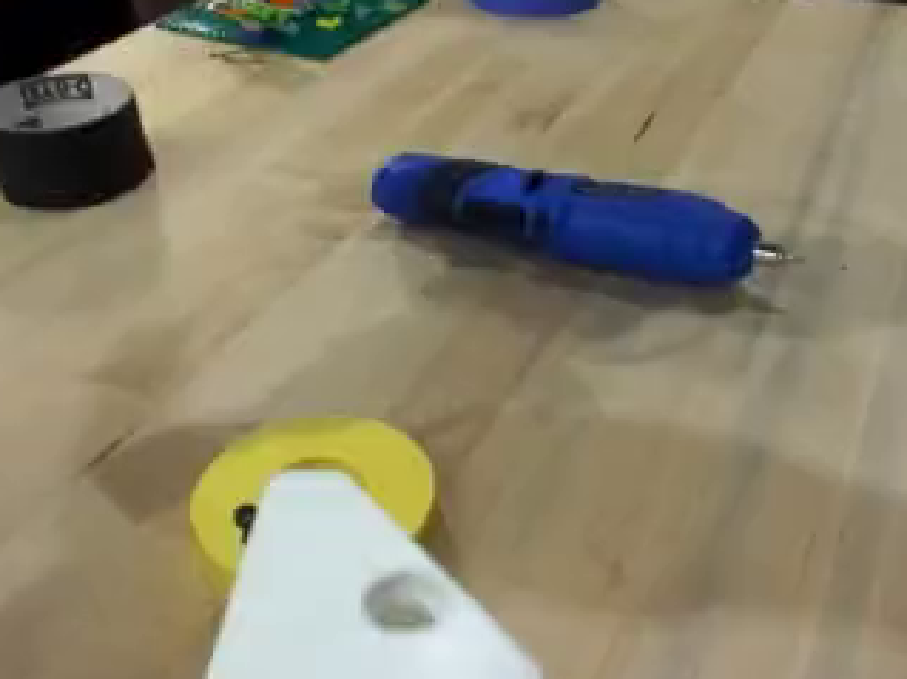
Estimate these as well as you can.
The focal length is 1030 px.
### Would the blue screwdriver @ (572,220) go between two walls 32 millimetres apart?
no

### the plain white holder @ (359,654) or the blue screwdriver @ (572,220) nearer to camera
the plain white holder

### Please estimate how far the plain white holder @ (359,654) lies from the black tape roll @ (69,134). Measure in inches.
about 20.9 inches

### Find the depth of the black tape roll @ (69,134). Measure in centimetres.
about 57.2 centimetres

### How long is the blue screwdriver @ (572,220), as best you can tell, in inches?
about 8.9 inches

